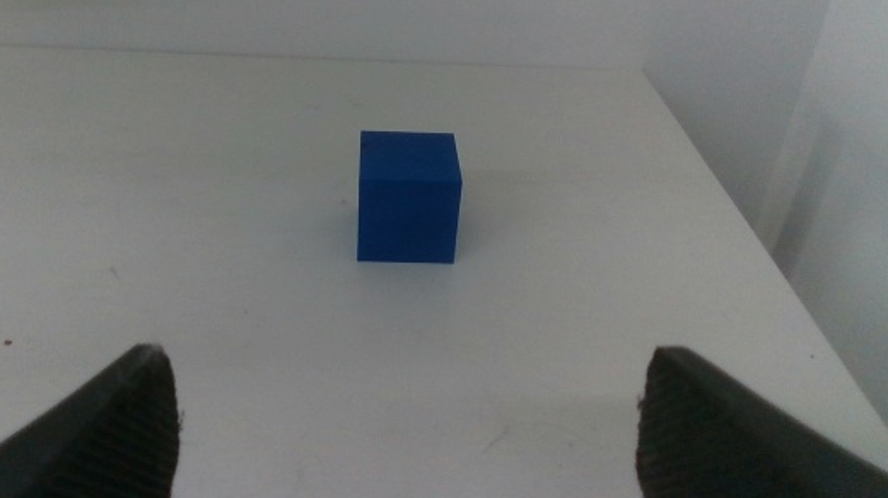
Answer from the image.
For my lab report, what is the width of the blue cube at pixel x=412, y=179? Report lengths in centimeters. 5.0 centimetres
